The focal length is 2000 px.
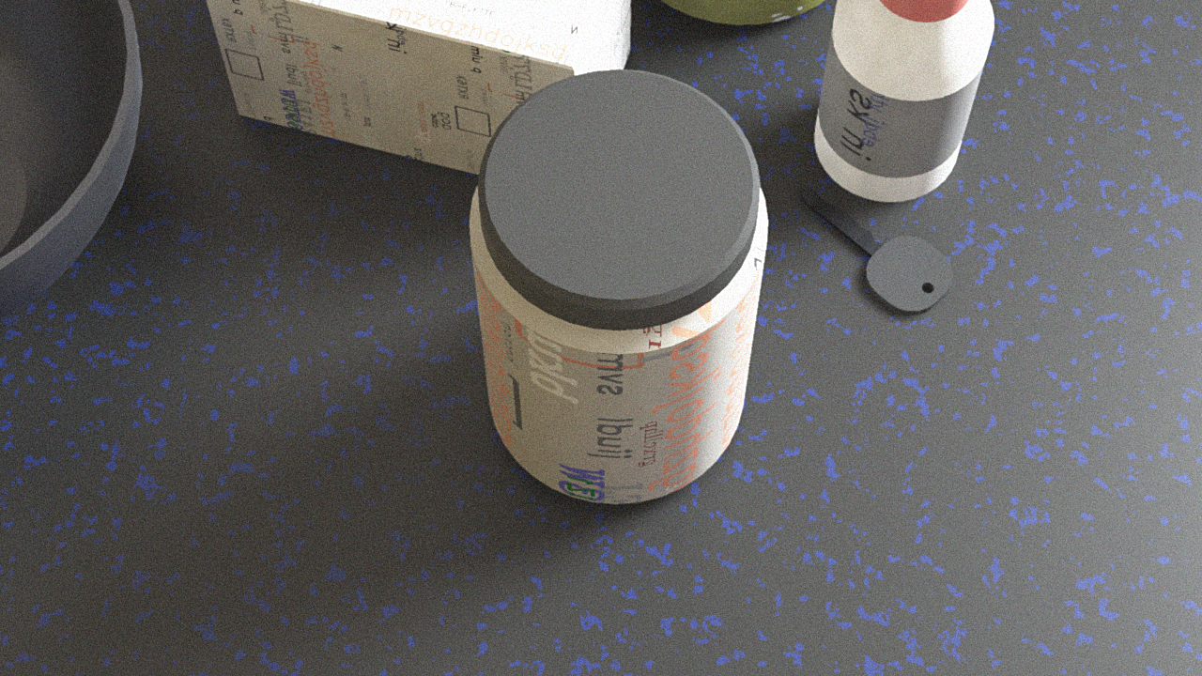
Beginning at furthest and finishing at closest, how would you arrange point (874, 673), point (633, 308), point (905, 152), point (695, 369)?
1. point (905, 152)
2. point (874, 673)
3. point (695, 369)
4. point (633, 308)

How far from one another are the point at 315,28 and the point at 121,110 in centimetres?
6.6

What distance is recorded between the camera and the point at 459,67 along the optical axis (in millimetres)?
611

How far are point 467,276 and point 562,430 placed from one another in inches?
3.93

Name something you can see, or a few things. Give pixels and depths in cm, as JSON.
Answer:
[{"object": "jar", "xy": [617, 282], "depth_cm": 50.2}]

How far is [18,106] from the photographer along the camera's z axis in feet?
2.195

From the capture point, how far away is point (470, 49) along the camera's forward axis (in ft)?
1.970

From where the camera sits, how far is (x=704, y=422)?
573 millimetres

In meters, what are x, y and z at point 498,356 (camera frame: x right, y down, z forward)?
(-0.029, 0.005, 0.557)

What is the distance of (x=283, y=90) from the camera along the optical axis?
653mm

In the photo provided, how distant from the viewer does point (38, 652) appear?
1.932ft

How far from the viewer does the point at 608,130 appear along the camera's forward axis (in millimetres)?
523

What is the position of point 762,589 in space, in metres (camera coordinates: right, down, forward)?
(0.048, 0.075, 0.598)

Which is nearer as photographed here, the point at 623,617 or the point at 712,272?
the point at 712,272

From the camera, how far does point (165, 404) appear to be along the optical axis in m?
0.626

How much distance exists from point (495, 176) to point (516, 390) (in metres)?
0.073

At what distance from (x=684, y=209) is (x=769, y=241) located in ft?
0.476

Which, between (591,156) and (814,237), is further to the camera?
(814,237)
